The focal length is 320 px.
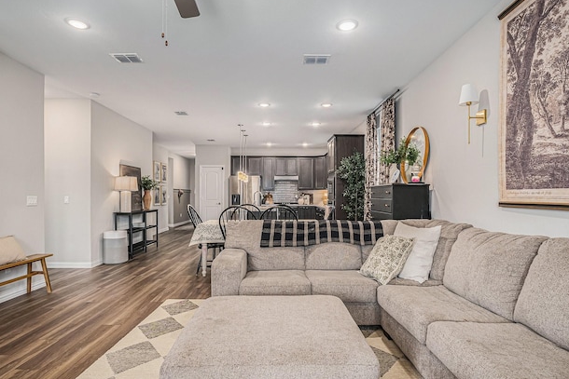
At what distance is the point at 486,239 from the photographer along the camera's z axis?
7.73 ft

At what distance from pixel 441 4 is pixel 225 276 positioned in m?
2.89

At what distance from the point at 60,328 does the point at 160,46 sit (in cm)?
288

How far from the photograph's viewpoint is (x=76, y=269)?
517cm

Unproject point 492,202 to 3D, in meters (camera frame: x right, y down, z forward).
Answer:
(1.76, 0.11, 2.72)

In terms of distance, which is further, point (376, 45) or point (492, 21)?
point (376, 45)

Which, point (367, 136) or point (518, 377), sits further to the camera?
point (367, 136)

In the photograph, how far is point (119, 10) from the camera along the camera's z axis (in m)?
2.67

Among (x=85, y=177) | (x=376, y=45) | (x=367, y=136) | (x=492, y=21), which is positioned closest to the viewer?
(x=492, y=21)

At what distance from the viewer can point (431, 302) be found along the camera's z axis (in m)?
2.19

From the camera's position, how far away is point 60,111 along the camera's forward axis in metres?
5.25

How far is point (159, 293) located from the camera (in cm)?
388

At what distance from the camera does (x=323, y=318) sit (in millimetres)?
1914

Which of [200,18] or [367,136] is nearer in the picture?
[200,18]

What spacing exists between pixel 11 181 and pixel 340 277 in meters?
3.89

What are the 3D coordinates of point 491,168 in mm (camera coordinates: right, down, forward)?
(1762, -183, 2737)

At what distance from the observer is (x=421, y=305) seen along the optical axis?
6.89 ft

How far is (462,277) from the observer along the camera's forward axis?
2.36 metres

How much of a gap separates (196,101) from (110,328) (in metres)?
3.65

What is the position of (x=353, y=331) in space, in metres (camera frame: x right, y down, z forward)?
(0.37, 0.77, 1.74)

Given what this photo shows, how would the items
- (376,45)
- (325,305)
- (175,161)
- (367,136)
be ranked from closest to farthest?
(325,305) < (376,45) < (367,136) < (175,161)

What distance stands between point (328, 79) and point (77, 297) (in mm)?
4123

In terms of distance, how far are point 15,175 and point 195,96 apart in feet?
8.32
